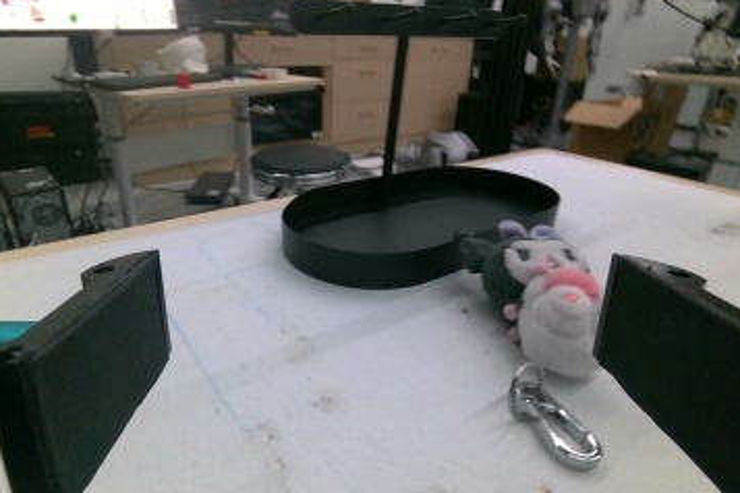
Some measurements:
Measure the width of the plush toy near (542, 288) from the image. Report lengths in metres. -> Approximately 0.059 m.
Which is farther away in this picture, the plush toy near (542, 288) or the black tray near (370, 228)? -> The black tray.
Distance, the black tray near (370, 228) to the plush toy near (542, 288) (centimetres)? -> Approximately 20.1 cm.
